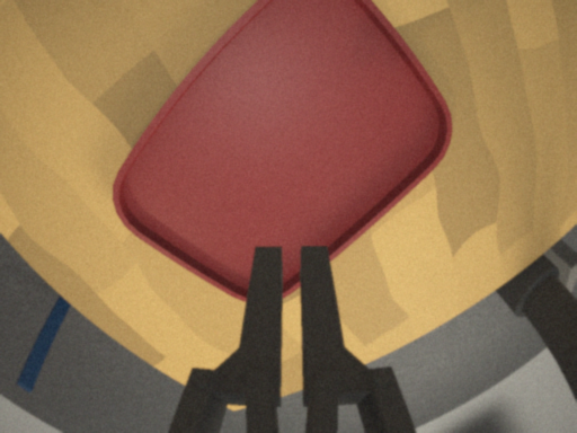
Query: Estimate how far the tray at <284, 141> sits to the left or right of the gripper tips. (in m) Answer in JSON. Positive means right.
Result: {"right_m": -0.004}
Query: How far forward, along the gripper's axis, is the tray from the tips of the jaws, in m? Answer in JSON.
Result: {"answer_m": 0.084}
Query: How should I move, left or right, to get my gripper in line with the surface at <134, 105>? Answer in JSON.
Result: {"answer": "left"}
Query: what's the side-to-side gap from the fingers to the surface at <420, 143>
(in m) Answer in JSON. Use signs: + is right.
Result: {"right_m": 0.087}
Query: Figure out whether the surface at <426, 255> lies left or right of the hand. Answer in JSON.
Result: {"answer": "right"}
